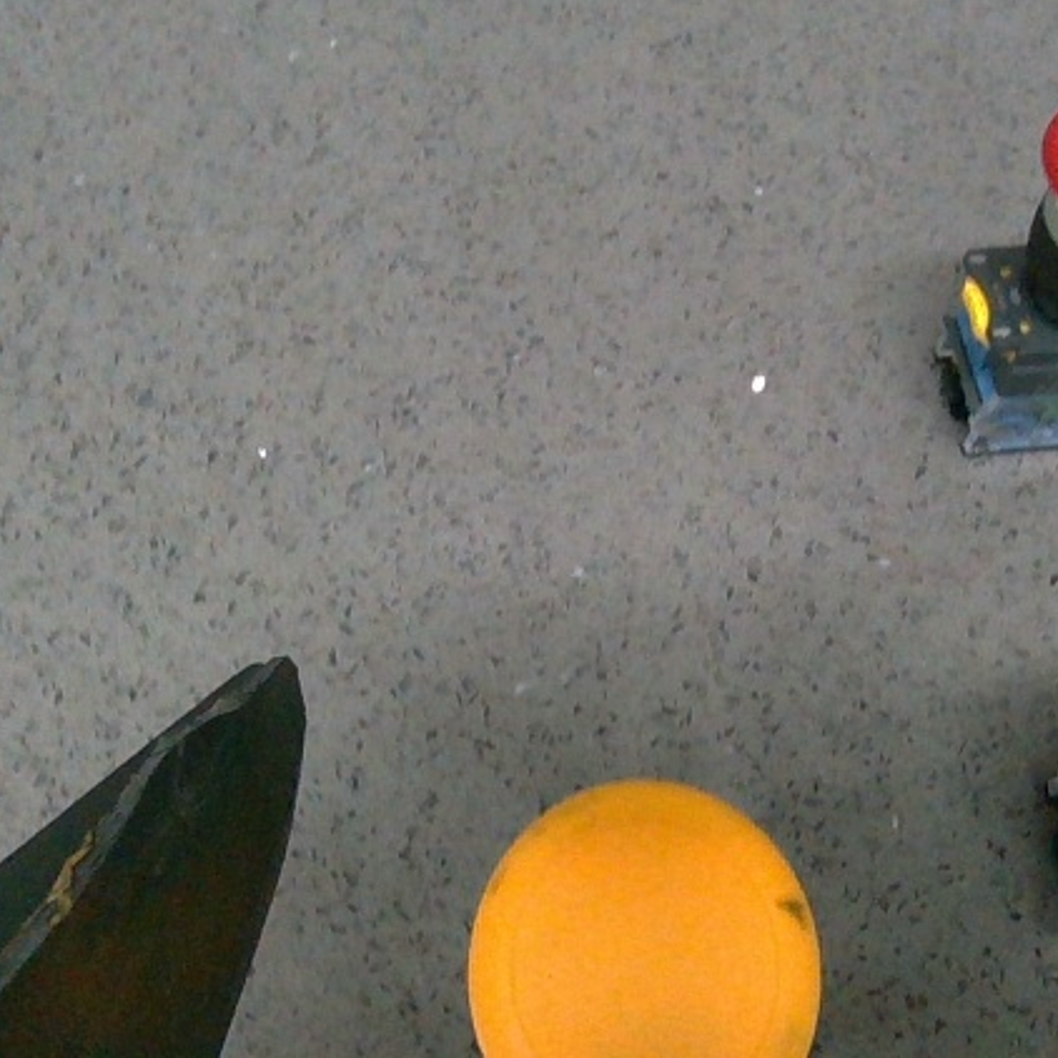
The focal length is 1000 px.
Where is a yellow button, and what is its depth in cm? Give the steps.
Pixel: (643, 931)
Edges: (477, 920), (811, 920)
Apparent size = 811 − 477 = 334 px
Actual size ≈ 3.6 cm
Distance = focal length × actual size / apparent size = 1000 × 3.6 / 334 = 10.8 cm
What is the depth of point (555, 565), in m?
0.211
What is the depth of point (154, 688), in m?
0.198
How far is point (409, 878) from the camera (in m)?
0.180
